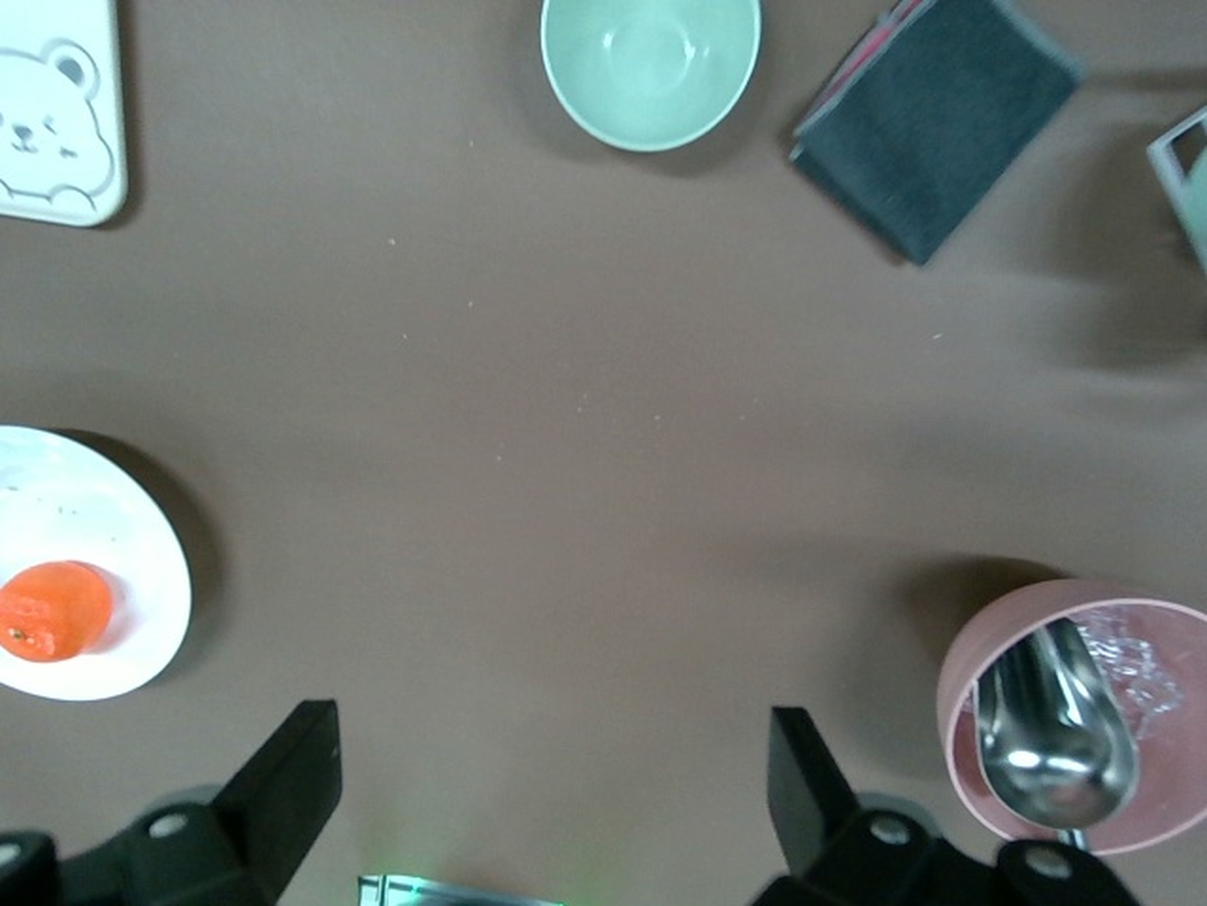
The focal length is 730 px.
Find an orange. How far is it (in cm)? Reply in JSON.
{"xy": [51, 612], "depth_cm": 52.6}
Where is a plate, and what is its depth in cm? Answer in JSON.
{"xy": [132, 569], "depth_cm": 57.0}
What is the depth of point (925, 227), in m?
0.459
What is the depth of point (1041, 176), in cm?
45.9
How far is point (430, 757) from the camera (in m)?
0.617
